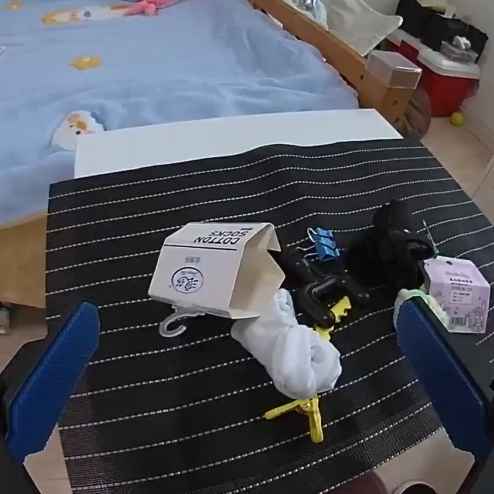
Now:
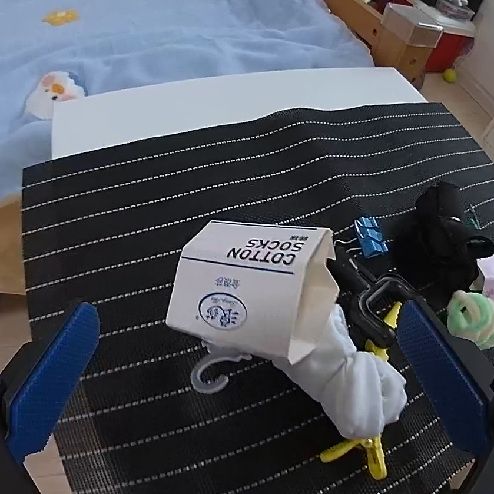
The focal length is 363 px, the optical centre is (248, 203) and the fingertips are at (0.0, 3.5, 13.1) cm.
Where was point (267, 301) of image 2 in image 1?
[217, 270]
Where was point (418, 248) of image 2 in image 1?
[366, 253]
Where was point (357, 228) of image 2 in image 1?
[311, 235]
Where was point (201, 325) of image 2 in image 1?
[172, 292]
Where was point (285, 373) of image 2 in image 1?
[240, 342]
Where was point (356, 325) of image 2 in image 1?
[303, 310]
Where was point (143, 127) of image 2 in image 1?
[150, 156]
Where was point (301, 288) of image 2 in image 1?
[240, 262]
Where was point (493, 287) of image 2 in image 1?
[441, 289]
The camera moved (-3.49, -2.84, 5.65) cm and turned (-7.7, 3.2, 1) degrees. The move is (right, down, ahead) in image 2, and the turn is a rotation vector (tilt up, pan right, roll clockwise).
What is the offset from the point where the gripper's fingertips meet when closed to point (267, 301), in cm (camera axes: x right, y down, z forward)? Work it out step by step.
Same point in image 1: (217, 270)
Lens distortion: small
With the camera's turn undone = (217, 270) rotated by (7.7, -3.2, -1) degrees = (198, 221)
Shift in y = 221 − 301 = -80 px
Pixels from centre = 221 − 203 = 18 px
Depth = (focal length × move down − pixels from centre × move ahead) ÷ shift = (363 × (-2.84) − 18 × 5.65) ÷ (-80) = (-1030.92 − 101.7) ÷ (-80) = -1132.62 ÷ (-80) = 14.2 cm
Right of the camera = (x − centre x) × depth ÷ focal length = (267 − 248) × 14.2 ÷ 363 = 0.7 cm
Down from the camera = (y − centre y) × depth ÷ focal length = (301 − 203) × 14.2 ÷ 363 = 3.8 cm
Offset = (right, down, depth) − fingertips = (0.7, 3.8, 14.2) − (0.0, 3.5, 13.1) = (0.7, 0.3, 1.1) cm
Between the fingers? maybe
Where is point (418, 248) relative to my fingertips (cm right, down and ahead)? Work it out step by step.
Same point in image 1: (366, 253)
Lens distortion: too large to triangulate
Depth by eye ≈ 21.6 cm
Right of the camera ≈ 11.0 cm
Down from the camera ≈ 2.9 cm
Offset = (right, down, depth) − fingertips = (11.0, 2.9, 21.6) − (0.0, 3.5, 13.1) = (11.0, -0.6, 8.5) cm
Between the fingers? no
